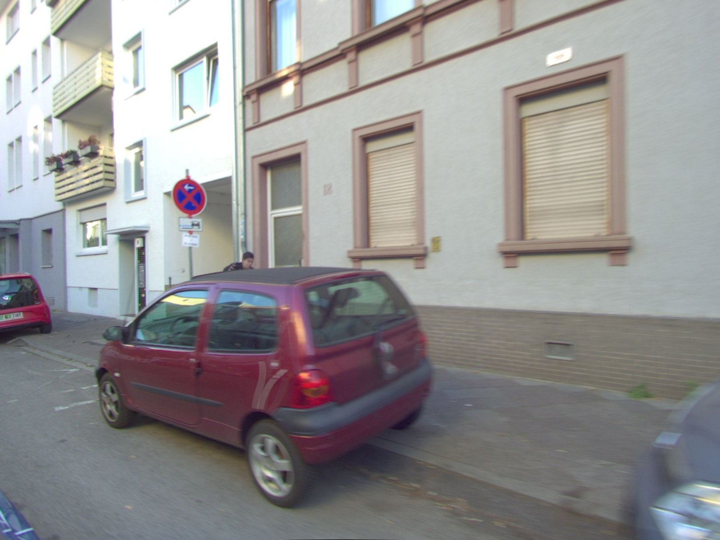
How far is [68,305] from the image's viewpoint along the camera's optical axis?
15241 mm

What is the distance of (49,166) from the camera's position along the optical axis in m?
14.4

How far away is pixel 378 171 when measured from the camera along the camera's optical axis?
704cm

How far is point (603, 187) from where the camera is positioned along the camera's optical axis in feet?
16.8

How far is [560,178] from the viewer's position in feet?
17.7

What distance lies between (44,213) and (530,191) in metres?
17.6

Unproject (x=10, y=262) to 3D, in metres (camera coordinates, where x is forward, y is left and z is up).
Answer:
(18.32, 14.67, 0.32)

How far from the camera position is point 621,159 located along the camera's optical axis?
192 inches

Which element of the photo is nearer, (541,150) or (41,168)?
(541,150)

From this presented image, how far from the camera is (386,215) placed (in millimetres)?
6988

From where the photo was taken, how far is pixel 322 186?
7.58m

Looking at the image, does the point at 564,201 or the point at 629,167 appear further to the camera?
the point at 564,201

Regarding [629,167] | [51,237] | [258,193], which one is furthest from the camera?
[51,237]

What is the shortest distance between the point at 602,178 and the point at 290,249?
223 inches

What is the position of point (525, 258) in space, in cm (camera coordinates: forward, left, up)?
(550, -200, 13)

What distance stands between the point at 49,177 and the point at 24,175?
10.3ft

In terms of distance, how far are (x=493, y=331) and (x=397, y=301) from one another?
2627 mm

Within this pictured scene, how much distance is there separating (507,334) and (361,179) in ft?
10.6

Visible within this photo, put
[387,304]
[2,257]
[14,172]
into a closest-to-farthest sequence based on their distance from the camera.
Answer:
[387,304]
[14,172]
[2,257]

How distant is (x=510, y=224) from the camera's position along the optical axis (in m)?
5.59

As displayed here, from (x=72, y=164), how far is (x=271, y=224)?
9.26 meters

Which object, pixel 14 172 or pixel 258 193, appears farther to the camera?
pixel 14 172

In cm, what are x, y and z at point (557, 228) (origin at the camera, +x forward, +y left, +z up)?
(544, -236, 48)
